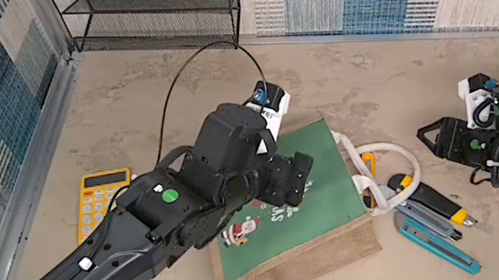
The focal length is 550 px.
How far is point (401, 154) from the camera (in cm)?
101.9
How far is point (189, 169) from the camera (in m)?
0.57
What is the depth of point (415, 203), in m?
0.96
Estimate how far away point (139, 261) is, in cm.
48.7
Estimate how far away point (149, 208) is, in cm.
53.0
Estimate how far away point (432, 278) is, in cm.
90.2
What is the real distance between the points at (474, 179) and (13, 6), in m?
0.91
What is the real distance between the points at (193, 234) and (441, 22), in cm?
88.8
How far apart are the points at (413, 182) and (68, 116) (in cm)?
70.1
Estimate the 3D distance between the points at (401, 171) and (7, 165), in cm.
74.5
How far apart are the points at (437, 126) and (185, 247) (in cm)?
50.3
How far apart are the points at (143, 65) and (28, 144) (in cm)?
28.0
